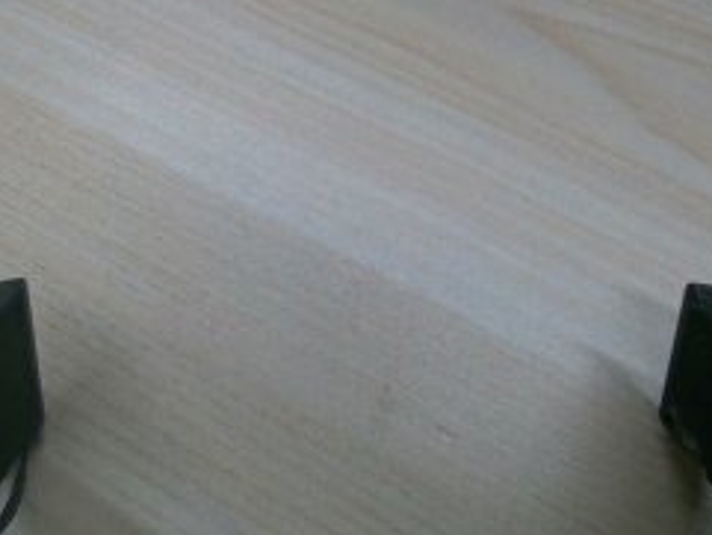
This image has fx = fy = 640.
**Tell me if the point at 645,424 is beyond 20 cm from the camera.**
No.

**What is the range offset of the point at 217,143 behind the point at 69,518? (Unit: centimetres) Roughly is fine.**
4 cm more distance.

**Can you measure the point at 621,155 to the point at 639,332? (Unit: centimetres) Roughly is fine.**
Roughly 4 cm in a straight line.

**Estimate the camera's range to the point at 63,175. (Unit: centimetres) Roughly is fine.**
That's 11 cm.

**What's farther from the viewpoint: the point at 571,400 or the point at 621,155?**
the point at 621,155

